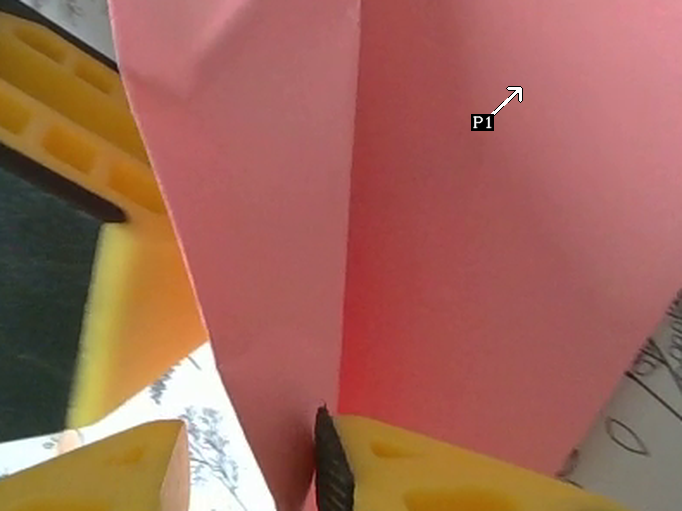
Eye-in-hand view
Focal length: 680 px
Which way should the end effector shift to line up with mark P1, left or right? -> Right
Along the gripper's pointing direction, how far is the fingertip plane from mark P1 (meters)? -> 0.047 m
